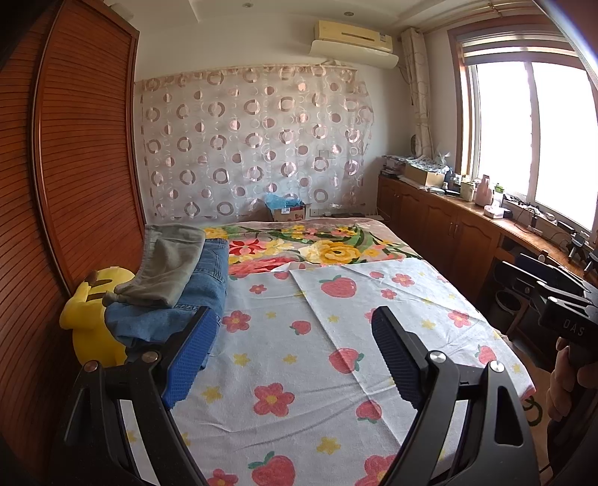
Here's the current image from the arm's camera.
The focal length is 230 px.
what depth is point x=164, y=88 at
Measure in meters.
Approx. 1.42 metres
I'd like the distance from the camera to point x=381, y=251. Measure in meters.
Approx. 1.15 metres
If you measured from the camera, would point x=185, y=353 or point x=307, y=216 be closer?
Point x=185, y=353
Which sits closer to the camera, point x=258, y=249 or point x=342, y=139, in this frame?
Point x=258, y=249
From this vantage point, how far off is point x=409, y=102 (meters)?
Approx. 1.78 metres
Estimate the distance that separates point x=307, y=216 and point x=258, y=249. Measure in meters.
Approx. 0.94 metres
